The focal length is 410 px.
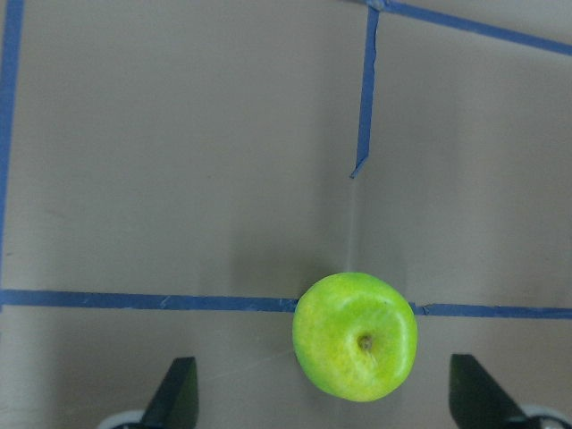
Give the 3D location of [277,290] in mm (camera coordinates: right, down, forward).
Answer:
(-8, 54, 305)

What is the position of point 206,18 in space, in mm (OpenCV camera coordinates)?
(-58, -140, 294)

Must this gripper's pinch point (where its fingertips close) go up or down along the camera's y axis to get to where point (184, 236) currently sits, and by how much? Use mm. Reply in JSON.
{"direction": "up", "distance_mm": 43}

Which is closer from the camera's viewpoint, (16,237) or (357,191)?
(16,237)

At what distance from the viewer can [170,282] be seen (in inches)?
11.25

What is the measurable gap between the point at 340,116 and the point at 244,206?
10.2 cm

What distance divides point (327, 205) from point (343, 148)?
45 mm

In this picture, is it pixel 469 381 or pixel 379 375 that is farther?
pixel 379 375

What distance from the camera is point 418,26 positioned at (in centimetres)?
33.6

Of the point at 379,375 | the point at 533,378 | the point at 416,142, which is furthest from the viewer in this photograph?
the point at 533,378

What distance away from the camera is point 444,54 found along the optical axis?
341 millimetres

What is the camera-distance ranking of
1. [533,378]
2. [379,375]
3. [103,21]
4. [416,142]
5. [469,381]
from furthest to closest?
[533,378] → [416,142] → [103,21] → [379,375] → [469,381]

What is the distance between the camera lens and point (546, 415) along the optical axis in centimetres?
36.2

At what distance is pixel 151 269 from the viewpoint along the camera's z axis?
0.928 feet

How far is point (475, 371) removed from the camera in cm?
12.9

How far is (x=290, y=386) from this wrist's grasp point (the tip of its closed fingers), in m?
0.162

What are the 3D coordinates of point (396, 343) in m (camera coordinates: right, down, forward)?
(0.067, 0.079, 0.257)

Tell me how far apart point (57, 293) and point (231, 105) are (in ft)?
0.565

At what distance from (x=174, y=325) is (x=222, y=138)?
13.5cm

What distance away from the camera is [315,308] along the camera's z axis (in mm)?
259

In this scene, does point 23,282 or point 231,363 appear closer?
point 23,282

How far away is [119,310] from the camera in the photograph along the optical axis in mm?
278

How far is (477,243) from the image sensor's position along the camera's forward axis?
0.347 metres

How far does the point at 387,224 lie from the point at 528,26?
222 millimetres

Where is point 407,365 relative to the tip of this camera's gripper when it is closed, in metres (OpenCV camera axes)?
(0.063, 0.036, 0.100)

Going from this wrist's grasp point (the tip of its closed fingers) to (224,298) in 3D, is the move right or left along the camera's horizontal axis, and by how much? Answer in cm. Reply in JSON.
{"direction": "left", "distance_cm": 5.8}
